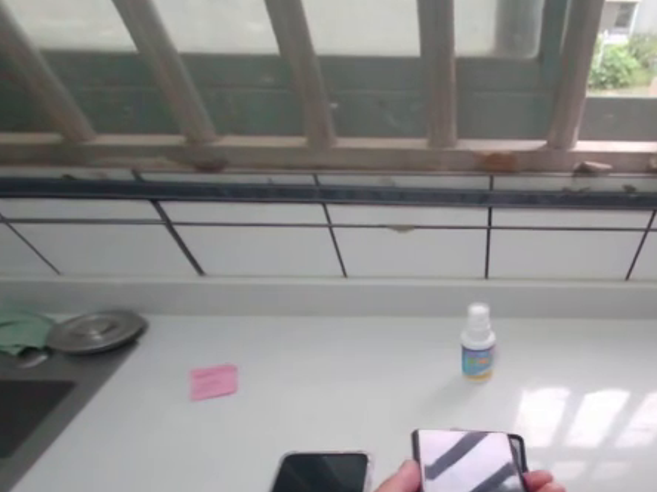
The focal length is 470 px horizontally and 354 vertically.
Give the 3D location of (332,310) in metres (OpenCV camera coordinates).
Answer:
(0.002, 0.086, 0.509)

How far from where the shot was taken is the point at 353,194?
463 millimetres

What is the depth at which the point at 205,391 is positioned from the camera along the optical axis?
0.475 m

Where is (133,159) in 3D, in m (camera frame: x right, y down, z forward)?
(-0.151, -0.085, 0.507)

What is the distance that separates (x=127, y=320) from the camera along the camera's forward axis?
0.582 meters

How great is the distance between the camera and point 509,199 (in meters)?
0.425

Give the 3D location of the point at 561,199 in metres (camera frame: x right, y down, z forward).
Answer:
(0.200, -0.061, 0.411)

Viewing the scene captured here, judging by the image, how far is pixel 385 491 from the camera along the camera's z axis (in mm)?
233

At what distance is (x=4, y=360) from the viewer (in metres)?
0.572

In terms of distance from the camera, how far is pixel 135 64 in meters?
0.467

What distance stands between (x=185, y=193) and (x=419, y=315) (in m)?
0.249

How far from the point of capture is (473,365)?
387 millimetres

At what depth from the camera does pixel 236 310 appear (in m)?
0.552
